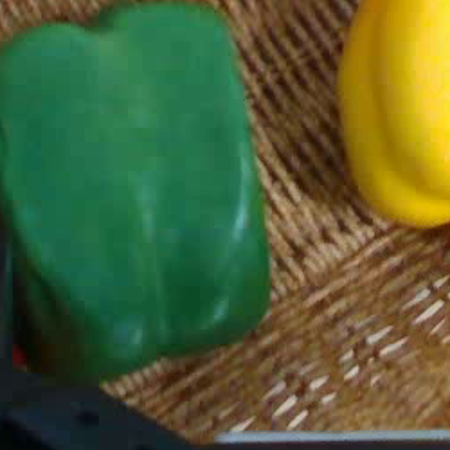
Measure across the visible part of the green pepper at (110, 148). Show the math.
True size: about 7.6 cm
Edge pixels: (86, 24), (152, 365)
Apparent size = sqrt((152 - 86)^2 + (365 - 24)^2) = 347 px
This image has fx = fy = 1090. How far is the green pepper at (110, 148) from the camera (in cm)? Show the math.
Distance = focal length * true size / apparent size = 1090 * 7.6 / 347 = 23.9 cm
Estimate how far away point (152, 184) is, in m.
0.23
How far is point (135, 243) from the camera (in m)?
0.23
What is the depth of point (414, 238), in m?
0.29
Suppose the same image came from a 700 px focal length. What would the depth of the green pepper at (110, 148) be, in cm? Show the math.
Distance = focal length * true size / apparent size = 700 * 7.6 / 347 = 15.3 cm
